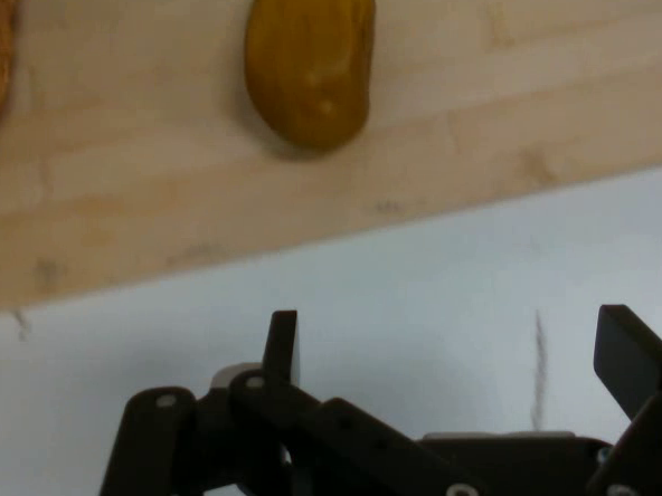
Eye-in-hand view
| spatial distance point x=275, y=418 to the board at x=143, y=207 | 22.4 centimetres |
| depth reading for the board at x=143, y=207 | 32.6 centimetres |
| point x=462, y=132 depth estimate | 32.1 centimetres |
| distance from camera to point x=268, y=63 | 28.5 centimetres |
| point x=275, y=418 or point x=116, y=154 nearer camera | point x=275, y=418 |
